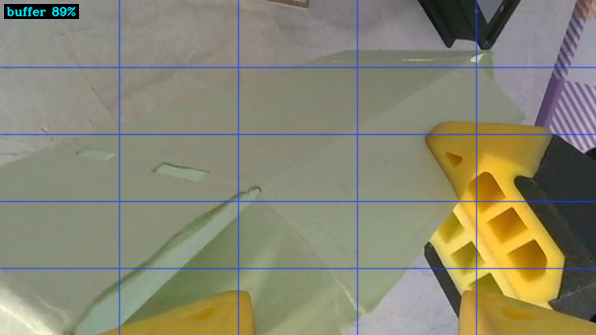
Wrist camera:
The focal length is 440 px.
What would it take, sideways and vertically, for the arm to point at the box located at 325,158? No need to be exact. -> About 8mm left and 17mm up.
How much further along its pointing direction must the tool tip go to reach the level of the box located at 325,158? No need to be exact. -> About 39mm.
